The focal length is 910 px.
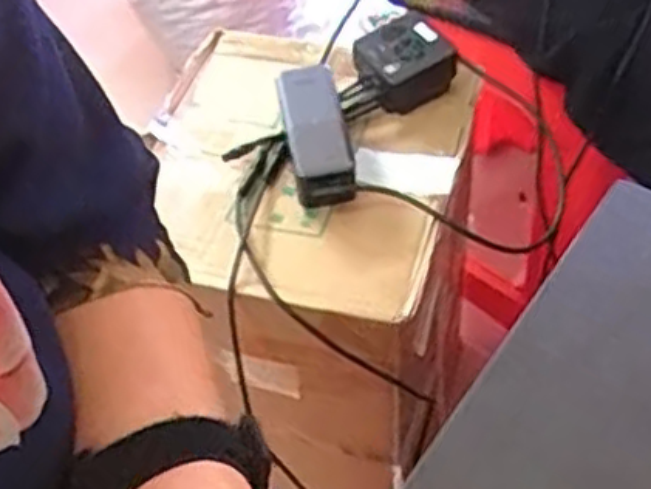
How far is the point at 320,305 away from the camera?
0.741m

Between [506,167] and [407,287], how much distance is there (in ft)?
2.333

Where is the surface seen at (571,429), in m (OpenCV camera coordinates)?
(0.092, 0.069, 0.340)

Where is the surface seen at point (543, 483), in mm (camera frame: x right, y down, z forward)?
(78, 85, 326)

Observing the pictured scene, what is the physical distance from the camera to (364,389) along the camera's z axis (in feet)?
2.650

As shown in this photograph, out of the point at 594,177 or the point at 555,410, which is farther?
the point at 594,177

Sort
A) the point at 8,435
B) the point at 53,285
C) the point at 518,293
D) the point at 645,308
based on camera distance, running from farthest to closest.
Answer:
the point at 518,293, the point at 645,308, the point at 53,285, the point at 8,435

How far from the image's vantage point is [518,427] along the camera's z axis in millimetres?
341

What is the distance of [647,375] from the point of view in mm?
355

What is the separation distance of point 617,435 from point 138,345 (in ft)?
0.584

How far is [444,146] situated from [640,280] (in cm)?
46.0

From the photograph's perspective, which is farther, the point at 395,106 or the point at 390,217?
the point at 395,106

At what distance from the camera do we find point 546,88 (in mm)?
918

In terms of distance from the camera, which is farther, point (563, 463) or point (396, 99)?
point (396, 99)

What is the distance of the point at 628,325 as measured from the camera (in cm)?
37.3

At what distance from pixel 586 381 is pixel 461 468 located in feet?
0.216

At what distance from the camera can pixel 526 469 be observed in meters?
0.329

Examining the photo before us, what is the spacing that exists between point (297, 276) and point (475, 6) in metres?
0.372

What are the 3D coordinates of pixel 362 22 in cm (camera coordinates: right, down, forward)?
(6.7, -40.2, 165.2)

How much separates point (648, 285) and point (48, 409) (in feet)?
0.814

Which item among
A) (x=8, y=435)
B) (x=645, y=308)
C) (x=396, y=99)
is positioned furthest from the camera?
(x=396, y=99)

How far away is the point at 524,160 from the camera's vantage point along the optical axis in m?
1.391

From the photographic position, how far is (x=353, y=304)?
738 mm
